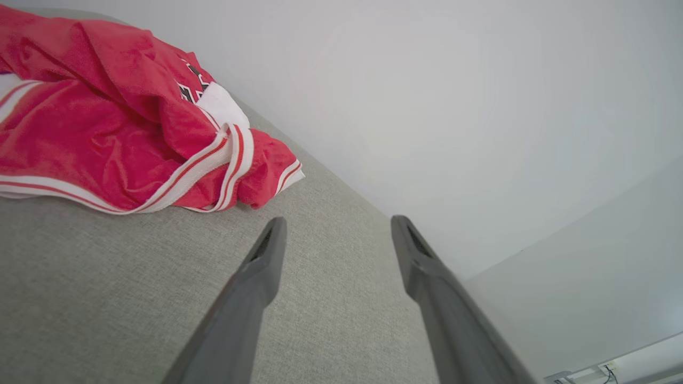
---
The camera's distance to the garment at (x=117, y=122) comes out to 200 millimetres.
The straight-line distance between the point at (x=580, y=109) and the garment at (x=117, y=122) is 782 millimetres.
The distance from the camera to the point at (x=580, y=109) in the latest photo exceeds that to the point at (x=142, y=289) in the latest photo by 380 millimetres.
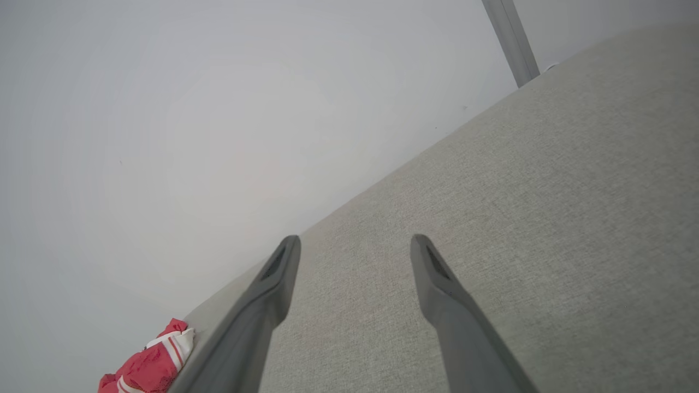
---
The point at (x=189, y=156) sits 592 millimetres from the camera.
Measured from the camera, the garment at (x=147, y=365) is 400 millimetres away.
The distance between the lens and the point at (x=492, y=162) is 286 millimetres.
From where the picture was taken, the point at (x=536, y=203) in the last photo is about 218 millimetres away.
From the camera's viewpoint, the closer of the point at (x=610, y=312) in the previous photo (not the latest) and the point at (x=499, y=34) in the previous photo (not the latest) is the point at (x=499, y=34) in the previous photo (not the latest).
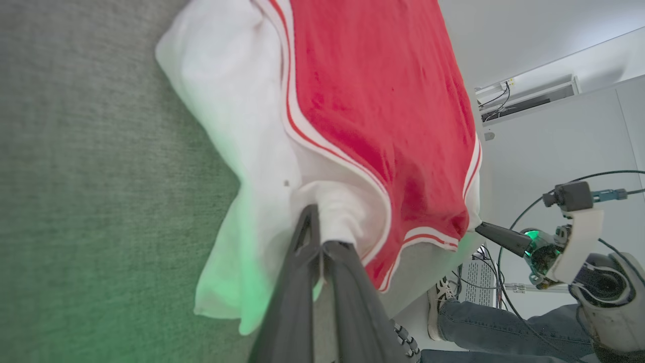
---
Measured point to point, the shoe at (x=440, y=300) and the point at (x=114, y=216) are 1128 millimetres apart.
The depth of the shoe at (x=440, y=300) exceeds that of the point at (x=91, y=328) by 875 millimetres.
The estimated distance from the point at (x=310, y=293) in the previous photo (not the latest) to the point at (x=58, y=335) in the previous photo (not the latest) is 1157 millimetres.
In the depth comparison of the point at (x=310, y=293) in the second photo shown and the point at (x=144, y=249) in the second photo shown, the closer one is the point at (x=310, y=293) in the second photo shown.
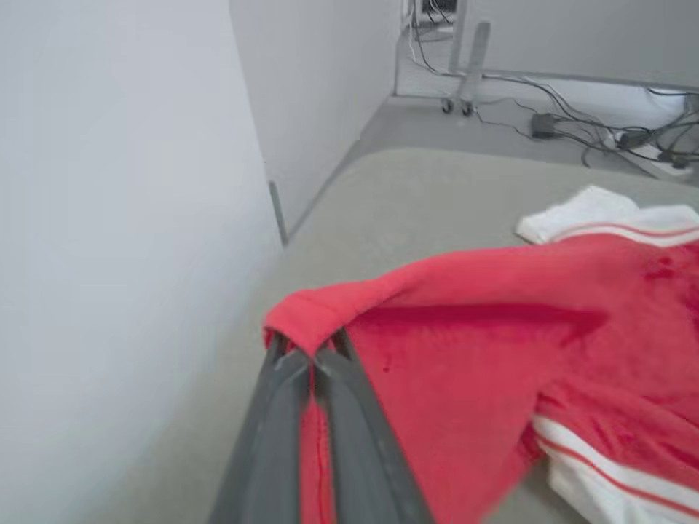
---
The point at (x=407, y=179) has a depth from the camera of 461 millimetres.
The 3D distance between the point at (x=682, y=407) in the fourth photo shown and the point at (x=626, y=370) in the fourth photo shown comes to 35 millimetres.
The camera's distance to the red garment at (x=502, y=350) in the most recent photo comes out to 266 millimetres.
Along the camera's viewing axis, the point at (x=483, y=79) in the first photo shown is 517 millimetres out.
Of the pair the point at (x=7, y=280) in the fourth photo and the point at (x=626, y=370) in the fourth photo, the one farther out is the point at (x=626, y=370) in the fourth photo.
